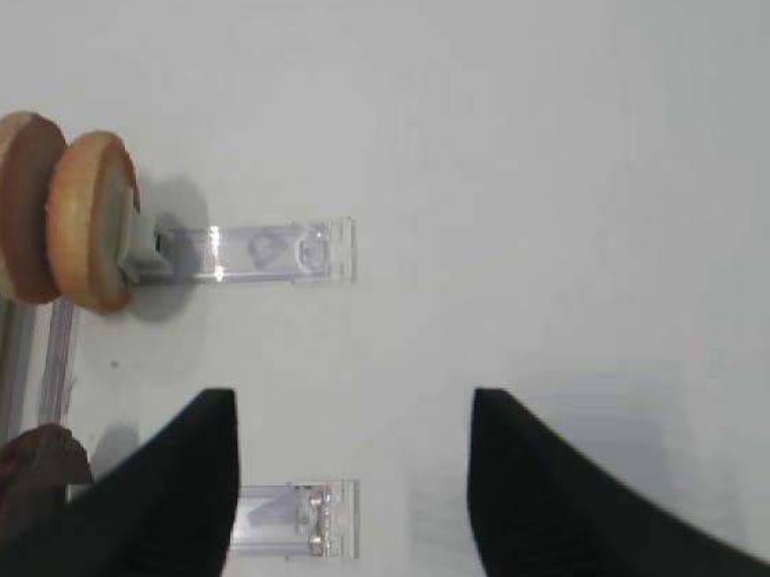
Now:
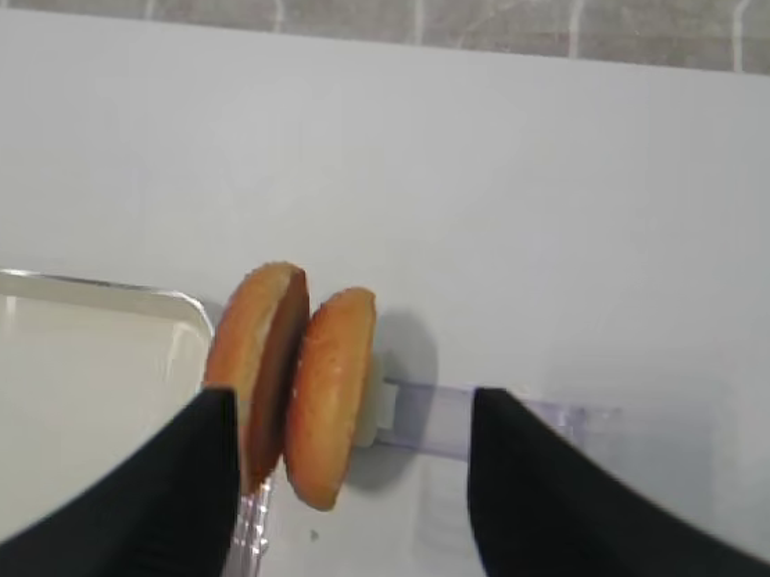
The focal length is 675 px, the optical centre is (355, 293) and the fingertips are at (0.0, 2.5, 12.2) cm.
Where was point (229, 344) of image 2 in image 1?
out of view
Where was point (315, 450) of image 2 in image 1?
[61, 240]
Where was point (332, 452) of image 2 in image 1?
[74, 239]
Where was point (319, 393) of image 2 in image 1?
[61, 198]
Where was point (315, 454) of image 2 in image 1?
[62, 244]
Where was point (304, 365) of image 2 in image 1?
[50, 182]
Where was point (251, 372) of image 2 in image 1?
out of view
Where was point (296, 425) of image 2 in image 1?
[48, 228]
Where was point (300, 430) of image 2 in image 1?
[50, 230]
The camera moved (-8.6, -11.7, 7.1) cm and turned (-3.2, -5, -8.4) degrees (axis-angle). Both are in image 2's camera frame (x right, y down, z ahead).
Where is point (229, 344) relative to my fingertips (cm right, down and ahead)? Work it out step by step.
In image 1: out of view, so can't triangulate
Depth by eye ≈ 24.5 cm
Right of the camera = (x − centre x) × depth ÷ focal length = (229 − 355) × 24.5 ÷ 675 = -4.6 cm
Down from the camera = (y − centre y) × depth ÷ focal length = (344 − 293) × 24.5 ÷ 675 = 1.9 cm
From the fingertips = (right, down, depth) − fingertips = (-4.6, 1.9, 24.5) − (0.0, 2.5, 12.2) = (-4.6, -0.6, 12.3) cm
Between the fingers? no
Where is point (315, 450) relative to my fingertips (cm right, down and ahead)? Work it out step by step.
In image 1: (61, 240)
Lens distortion: small
Without the rotation = (61, 240) rotated by (3.2, 5, 8.4) degrees = (140, 167)
Shift in y = 167 − 450 = -283 px
Pixels from centre = 167 − 293 = -126 px
Depth = (focal length × move down − pixels from centre × move ahead) ÷ shift = (675 × (-11.7) − (-126) × 7.1) ÷ (-283) = (-7897.5 − (-894.6)) ÷ (-283) = -7002.9 ÷ (-283) = 24.7 cm
Right of the camera = (x − centre x) × depth ÷ focal length = (315 − 355) × 24.7 ÷ 675 = -1.5 cm
Down from the camera = (y − centre y) × depth ÷ focal length = (450 − 293) × 24.7 ÷ 675 = 5.7 cm
From the fingertips = (right, down, depth) − fingertips = (-1.5, 5.7, 24.7) − (0.0, 2.5, 12.2) = (-1.5, 3.2, 12.5) cm
Between the fingers? no
